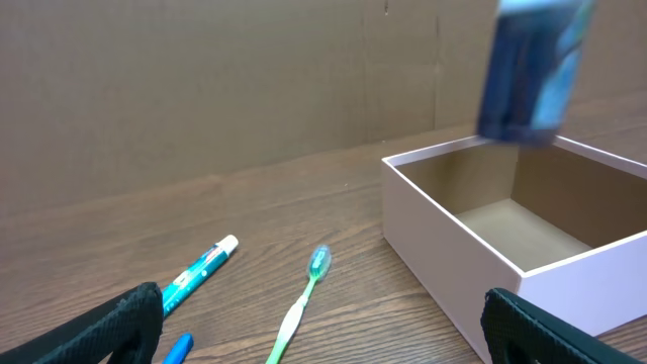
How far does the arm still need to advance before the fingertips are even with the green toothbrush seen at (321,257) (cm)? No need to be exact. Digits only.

20

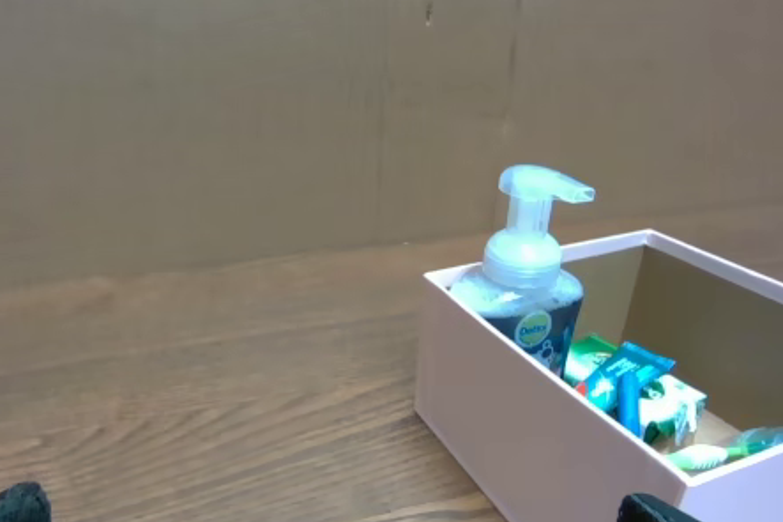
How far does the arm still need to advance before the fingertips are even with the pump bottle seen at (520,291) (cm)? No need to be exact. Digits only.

22

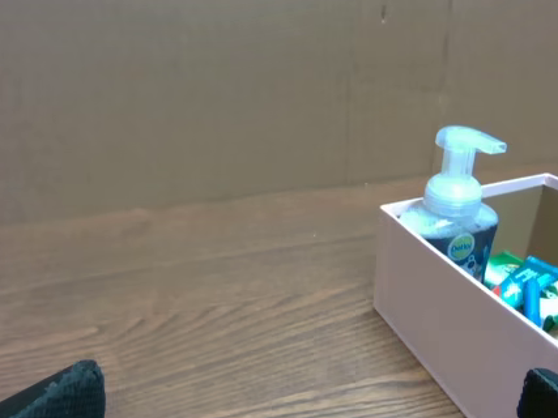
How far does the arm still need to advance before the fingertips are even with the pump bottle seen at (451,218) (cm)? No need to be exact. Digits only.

22

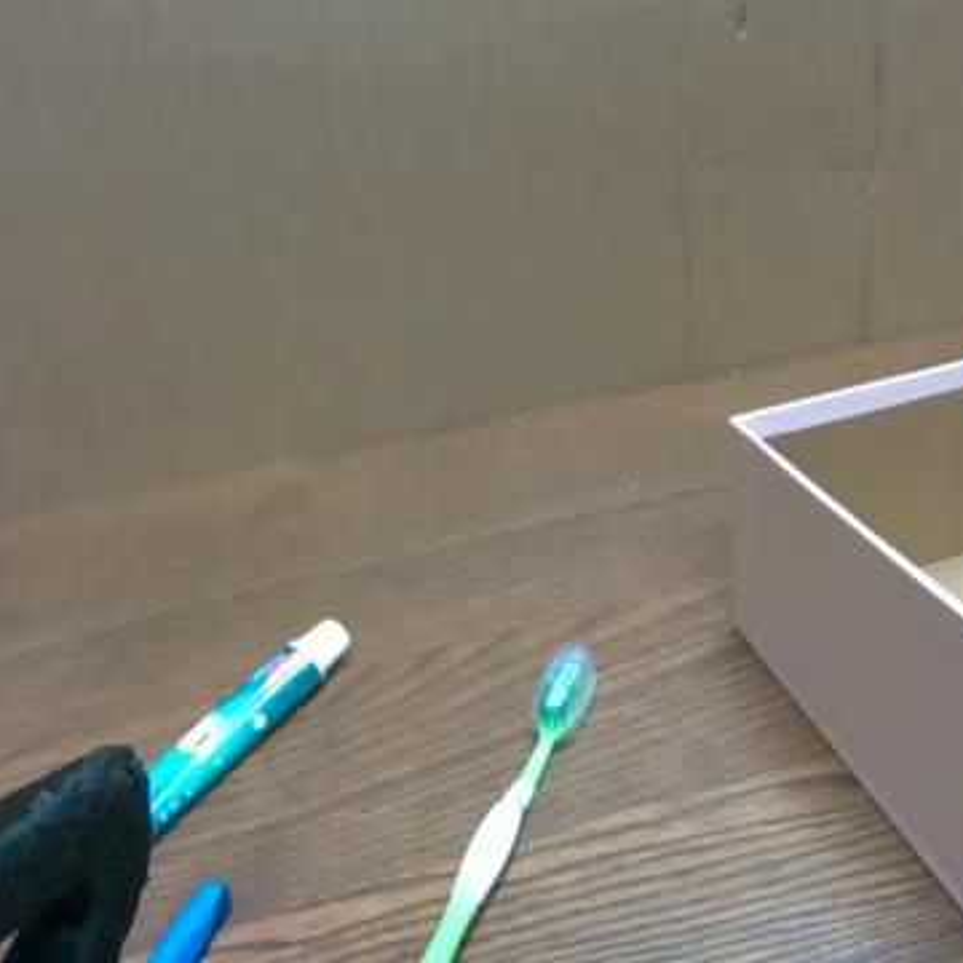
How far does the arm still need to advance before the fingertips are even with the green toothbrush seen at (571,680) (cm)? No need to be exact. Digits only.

20

